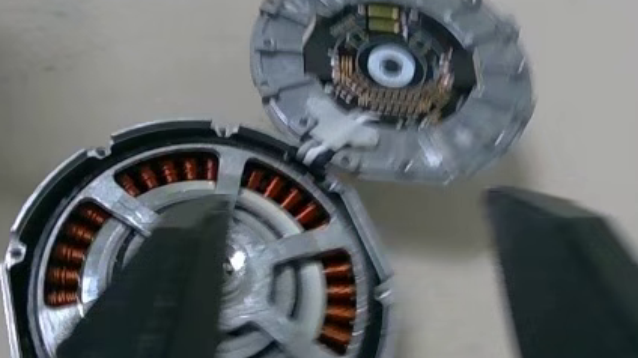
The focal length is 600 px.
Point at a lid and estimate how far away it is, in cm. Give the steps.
Position in the image: (385, 66)
Endpoints: (252, 54), (528, 73)
Apparent size = sqrt((528 - 252)^2 + (73 - 54)^2) = 277 px
Physical size: about 8.8 cm
Depth = focal length * physical size / apparent size = 600 * 8.8 / 277 = 19.1 cm
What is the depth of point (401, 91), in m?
0.177
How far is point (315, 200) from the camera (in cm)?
15.5
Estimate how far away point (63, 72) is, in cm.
19.8
